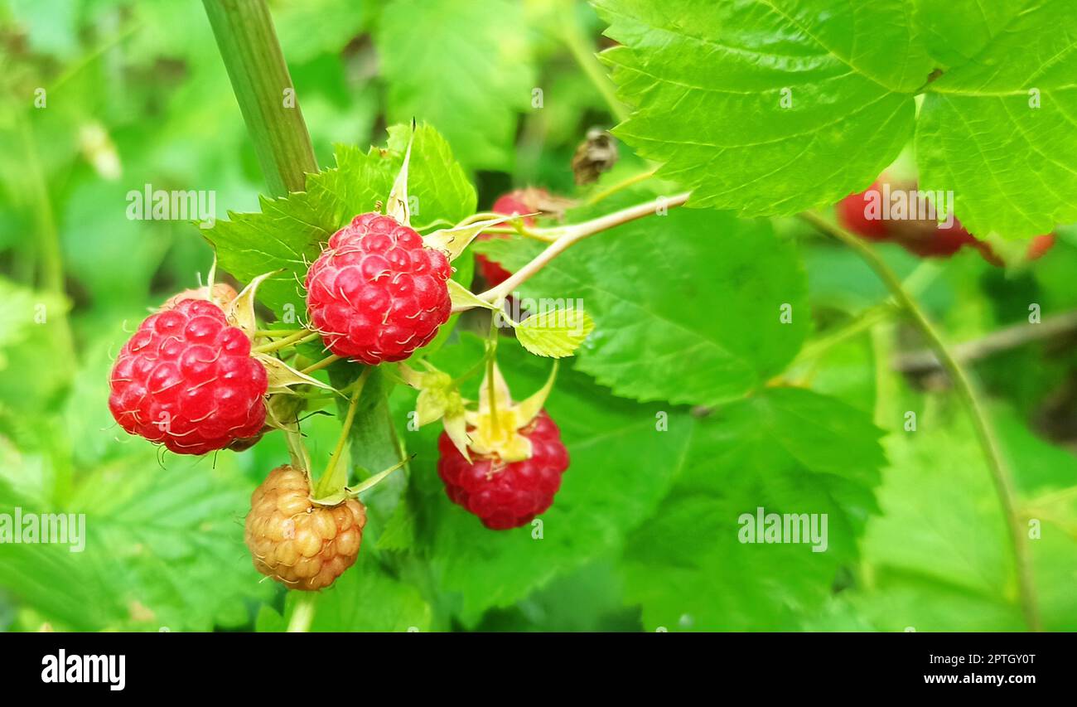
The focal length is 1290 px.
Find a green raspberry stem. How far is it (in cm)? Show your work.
Position in the image: (970, 403)
Edges: (808, 212), (1038, 630)
Size in pixels = sqrt((1038 - 808)^2 + (630 - 212)^2) = 477 px
Actual size ≈ 7.9 cm
Depth = focal length * actual size / size in pixels = 1290 * 7.9 / 477 = 21.4 cm
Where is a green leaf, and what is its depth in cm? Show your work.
Position in the image: (677, 303)
Edges: (480, 248), (808, 326)
Size in pixels = sqrt((808 - 480)^2 + (326 - 248)^2) = 337 px
Actual size ≈ 5.3 cm
Depth = focal length * actual size / size in pixels = 1290 * 5.3 / 337 = 20.3 cm
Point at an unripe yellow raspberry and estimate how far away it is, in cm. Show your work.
Position in the image: (301, 533)
Edges: (253, 494), (347, 568)
Size in pixels = sqrt((347 - 253)^2 + (568 - 494)^2) = 120 px
Actual size ≈ 1.4 cm
Depth = focal length * actual size / size in pixels = 1290 * 1.4 / 120 = 15.0 cm
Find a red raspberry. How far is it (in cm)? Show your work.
Position in the image: (189, 380)
Edges: (117, 357), (265, 409)
Size in pixels = sqrt((265 - 117)^2 + (409 - 357)^2) = 157 px
Actual size ≈ 1.8 cm
Depth = focal length * actual size / size in pixels = 1290 * 1.8 / 157 = 14.8 cm
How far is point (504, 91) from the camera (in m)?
0.26
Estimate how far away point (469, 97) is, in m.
0.26
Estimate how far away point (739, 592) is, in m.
0.20
